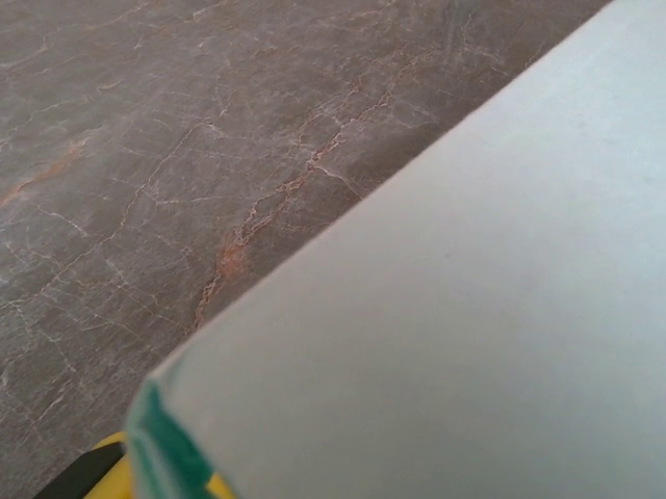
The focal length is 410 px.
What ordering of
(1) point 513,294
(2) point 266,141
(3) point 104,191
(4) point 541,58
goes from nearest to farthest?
(1) point 513,294 → (3) point 104,191 → (2) point 266,141 → (4) point 541,58

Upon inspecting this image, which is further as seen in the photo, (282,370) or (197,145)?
(197,145)

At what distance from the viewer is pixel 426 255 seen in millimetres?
161

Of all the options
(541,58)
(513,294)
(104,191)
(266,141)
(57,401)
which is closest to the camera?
(57,401)

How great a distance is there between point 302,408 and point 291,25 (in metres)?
0.25

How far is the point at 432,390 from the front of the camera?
12.7 centimetres

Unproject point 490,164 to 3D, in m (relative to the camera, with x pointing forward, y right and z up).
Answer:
(0.194, 0.077, 0.041)

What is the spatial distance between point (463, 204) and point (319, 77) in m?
0.12

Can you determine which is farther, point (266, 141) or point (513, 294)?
point (266, 141)

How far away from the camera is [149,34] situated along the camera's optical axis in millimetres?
259

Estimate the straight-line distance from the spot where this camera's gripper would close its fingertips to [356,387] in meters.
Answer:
0.04

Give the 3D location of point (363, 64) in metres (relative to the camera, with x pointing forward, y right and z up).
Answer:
(0.245, 0.021, 0.112)

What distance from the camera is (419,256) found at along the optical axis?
160mm

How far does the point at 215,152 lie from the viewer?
19.4cm

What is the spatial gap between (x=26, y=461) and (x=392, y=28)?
0.958 feet

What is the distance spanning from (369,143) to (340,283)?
83 mm

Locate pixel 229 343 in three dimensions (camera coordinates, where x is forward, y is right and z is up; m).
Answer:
(0.137, -0.033, -0.031)

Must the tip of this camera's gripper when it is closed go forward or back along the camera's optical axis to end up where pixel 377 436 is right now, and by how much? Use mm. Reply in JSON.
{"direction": "forward", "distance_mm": 25}

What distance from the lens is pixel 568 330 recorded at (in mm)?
139

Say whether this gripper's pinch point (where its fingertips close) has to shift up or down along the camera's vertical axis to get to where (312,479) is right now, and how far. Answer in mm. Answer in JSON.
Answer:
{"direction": "down", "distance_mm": 29}

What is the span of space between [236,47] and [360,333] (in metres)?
0.20

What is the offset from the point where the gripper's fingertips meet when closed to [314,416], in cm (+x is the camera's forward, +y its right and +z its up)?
(3.0, -0.5, -1.5)

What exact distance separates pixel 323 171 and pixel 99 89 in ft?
0.45

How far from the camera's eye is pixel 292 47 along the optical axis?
10.02 inches

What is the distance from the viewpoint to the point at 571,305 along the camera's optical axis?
145mm

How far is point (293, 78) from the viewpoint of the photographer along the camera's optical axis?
0.766 feet
